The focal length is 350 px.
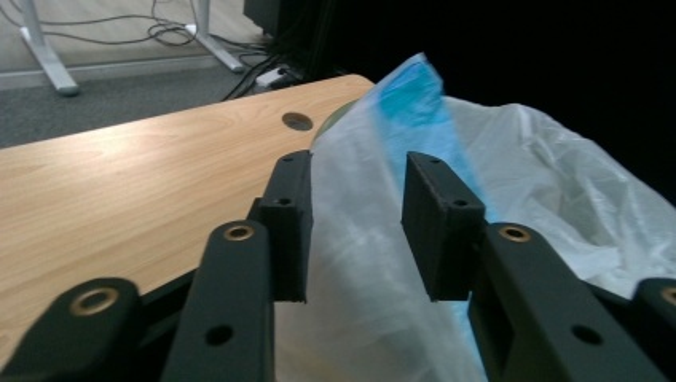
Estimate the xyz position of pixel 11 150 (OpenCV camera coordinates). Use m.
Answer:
(-0.329, -0.041, 0.347)

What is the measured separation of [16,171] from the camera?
0.331 meters

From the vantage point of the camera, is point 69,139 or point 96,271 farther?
point 69,139

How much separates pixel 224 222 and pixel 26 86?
147.2 cm

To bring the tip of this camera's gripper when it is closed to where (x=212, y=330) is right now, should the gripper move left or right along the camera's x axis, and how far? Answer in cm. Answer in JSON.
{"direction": "left", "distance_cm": 2.3}

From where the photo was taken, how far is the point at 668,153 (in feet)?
3.068

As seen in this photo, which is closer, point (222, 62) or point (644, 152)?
point (644, 152)

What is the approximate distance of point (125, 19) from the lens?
6.114ft

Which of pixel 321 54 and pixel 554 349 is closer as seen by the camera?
pixel 554 349

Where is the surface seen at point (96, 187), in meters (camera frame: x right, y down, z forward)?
(-0.243, -0.004, 0.345)

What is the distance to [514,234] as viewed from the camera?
7.6 cm

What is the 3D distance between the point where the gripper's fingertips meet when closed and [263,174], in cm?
33.4

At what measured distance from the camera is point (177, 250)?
32.2cm

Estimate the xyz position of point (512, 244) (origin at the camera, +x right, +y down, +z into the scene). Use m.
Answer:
(0.036, 0.011, 0.071)

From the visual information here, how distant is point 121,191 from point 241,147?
15.1 cm

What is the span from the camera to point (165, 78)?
1597 millimetres

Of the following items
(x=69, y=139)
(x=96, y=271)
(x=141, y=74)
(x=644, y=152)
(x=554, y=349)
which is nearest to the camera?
(x=554, y=349)

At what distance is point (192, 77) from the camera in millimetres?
1671

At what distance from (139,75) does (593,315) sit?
1.857m

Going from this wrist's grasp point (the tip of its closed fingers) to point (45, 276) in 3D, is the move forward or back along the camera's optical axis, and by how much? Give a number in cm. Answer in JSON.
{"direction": "forward", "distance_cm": 16.5}

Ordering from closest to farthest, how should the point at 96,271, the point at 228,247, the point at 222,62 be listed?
the point at 228,247, the point at 96,271, the point at 222,62

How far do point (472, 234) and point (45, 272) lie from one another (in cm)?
33.3

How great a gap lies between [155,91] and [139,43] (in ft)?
1.434

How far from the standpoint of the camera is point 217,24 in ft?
7.055

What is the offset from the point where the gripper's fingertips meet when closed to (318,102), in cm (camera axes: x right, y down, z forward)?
(-3.9, -14.7, 48.4)

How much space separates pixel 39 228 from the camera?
29.8cm

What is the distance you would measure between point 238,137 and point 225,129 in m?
0.022
